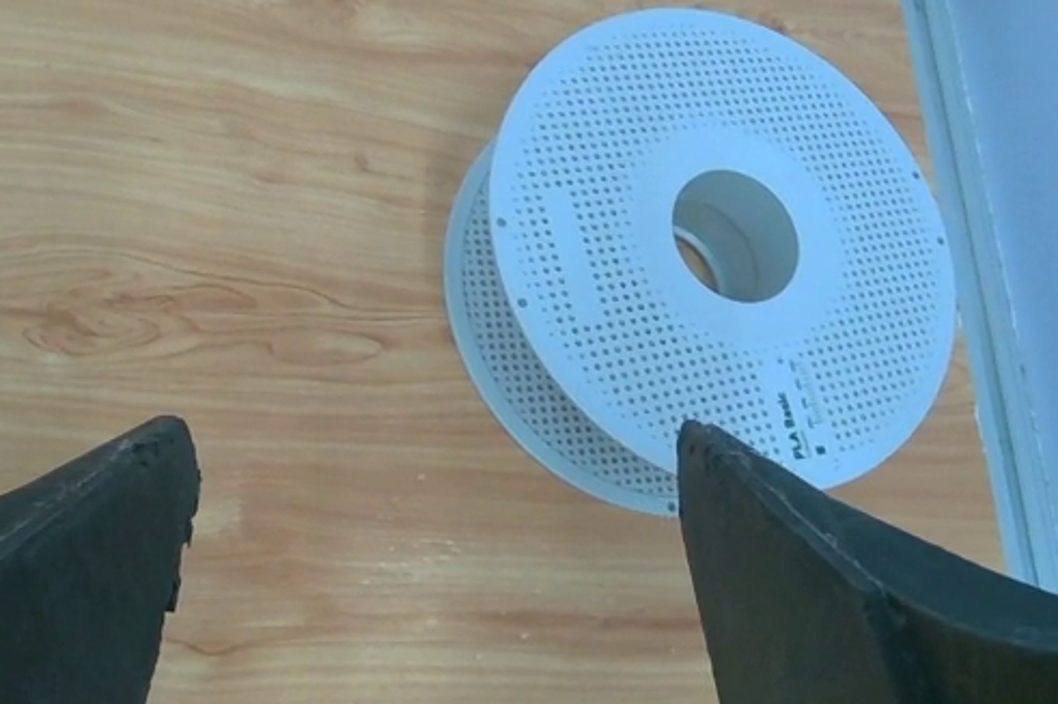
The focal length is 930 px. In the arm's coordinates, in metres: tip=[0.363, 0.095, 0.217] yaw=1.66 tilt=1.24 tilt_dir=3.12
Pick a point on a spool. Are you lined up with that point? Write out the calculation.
Spool: at (679, 315)
Spot straight below the gripper: (300, 564)
Gap right in the picture ≈ 0.123 m
Gap up in the picture ≈ 0.083 m
Picture right, in the arm's axes = (cos(yaw), sin(yaw)) = (cos(1.66), sin(1.66)) = (-0.089, 0.996)
Picture up, in the arm's axes = (-sin(yaw), cos(yaw)) = (-0.996, -0.089)
Move = gap right × picture right + gap up × picture up = 0.123 × (-0.089, 0.996) + 0.083 × (-0.996, -0.089) = (-0.094, 0.115) m
Target = tip + move = (0.363, 0.095) + (-0.094, 0.115) = (0.269, 0.210) m
Length of the move = √((-0.094)² + 0.115²) = 0.149 m
Lined up (within 0.02 m)? 0.149 ≥ 0.02, so no
